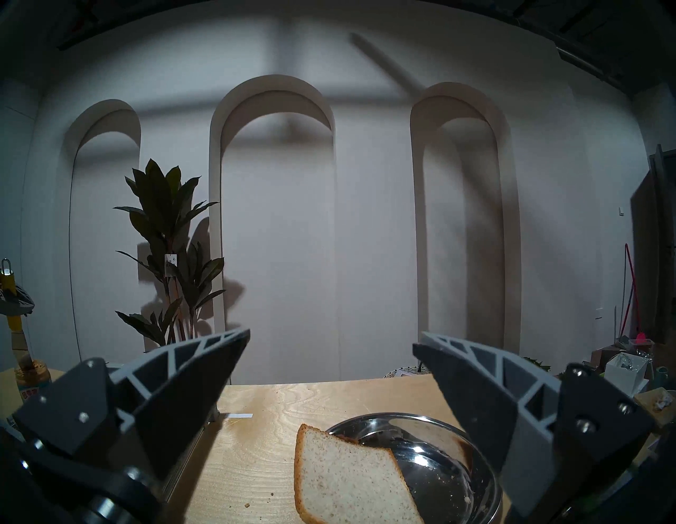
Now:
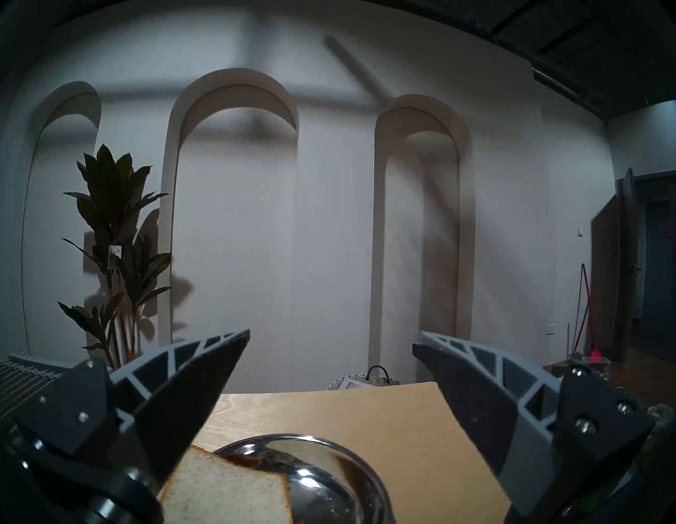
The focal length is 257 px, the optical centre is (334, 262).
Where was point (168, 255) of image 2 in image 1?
[220, 260]
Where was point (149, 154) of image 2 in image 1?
[193, 166]
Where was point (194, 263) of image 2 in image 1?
[244, 267]
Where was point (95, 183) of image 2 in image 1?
[146, 197]
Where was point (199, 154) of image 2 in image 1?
[240, 162]
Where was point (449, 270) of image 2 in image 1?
[494, 258]
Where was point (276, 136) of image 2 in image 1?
[312, 138]
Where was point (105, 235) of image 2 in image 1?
[161, 245]
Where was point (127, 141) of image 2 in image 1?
[170, 155]
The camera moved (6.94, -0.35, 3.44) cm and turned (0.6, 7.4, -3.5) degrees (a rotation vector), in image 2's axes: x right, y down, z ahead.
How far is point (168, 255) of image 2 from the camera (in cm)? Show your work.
Same point in image 1: (220, 260)
Lens distortion: too large to triangulate
Depth ≈ 132.4 cm
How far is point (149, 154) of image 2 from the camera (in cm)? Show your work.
Same point in image 1: (193, 166)
Lens distortion: too large to triangulate
Depth ≈ 136.1 cm
